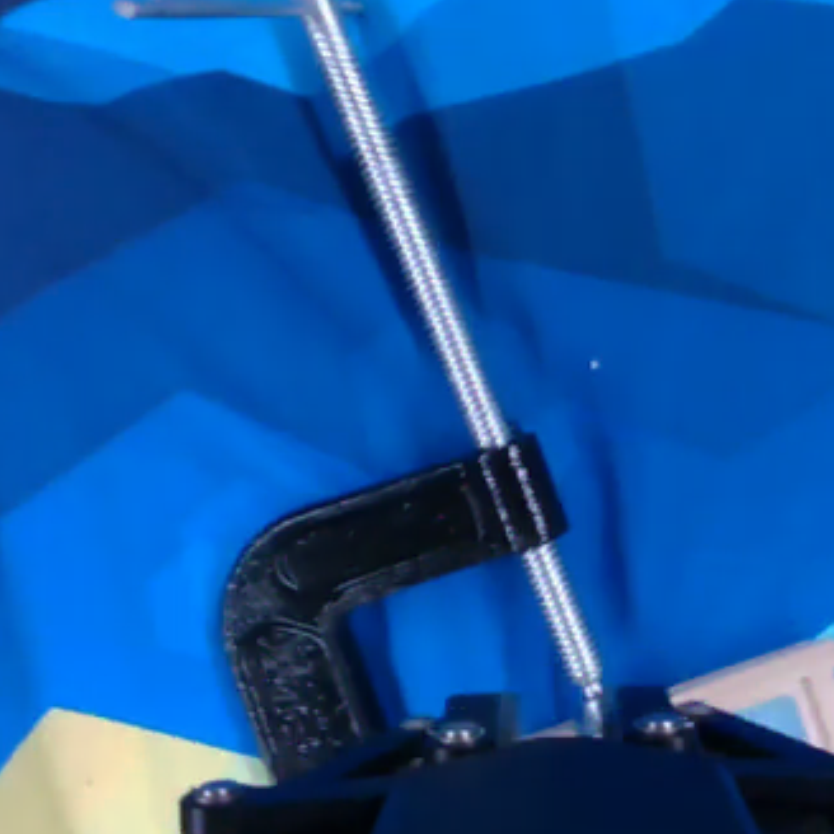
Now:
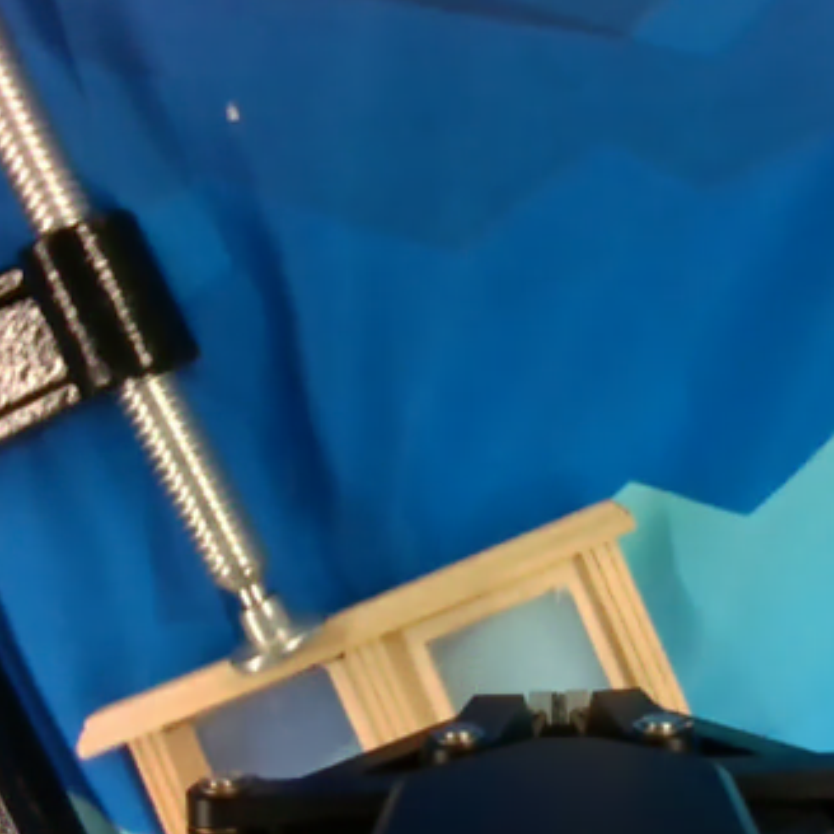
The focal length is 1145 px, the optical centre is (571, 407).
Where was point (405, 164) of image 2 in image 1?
[703, 402]
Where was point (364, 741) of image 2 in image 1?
hidden
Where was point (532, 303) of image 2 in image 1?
[781, 500]
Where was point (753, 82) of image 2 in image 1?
out of view
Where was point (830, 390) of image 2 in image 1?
out of view
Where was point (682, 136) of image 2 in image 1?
out of view
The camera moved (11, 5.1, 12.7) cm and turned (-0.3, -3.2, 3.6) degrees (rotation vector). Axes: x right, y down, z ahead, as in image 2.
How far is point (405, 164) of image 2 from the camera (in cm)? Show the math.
In image 1: (703, 402)
Lens distortion: small
Corrected for the turn = (703, 402) rotated by (0.3, 3.2, -3.6) degrees = (767, 386)
Parallax in x = 767 − 405 = 362 px
Pixels from centre = 767 − 571 = 196 px
Depth = (focal length × move right − pixels from centre × move ahead) / parallax = (1145 × 11 − 196 × 12.7) / 362 = (12595 − 2489.2) / 362 = 10105.8 / 362 = 27.9 cm
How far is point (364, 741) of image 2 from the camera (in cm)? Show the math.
In image 1: hidden, so can't triangulate
Depth by eye ≈ 28.4 cm
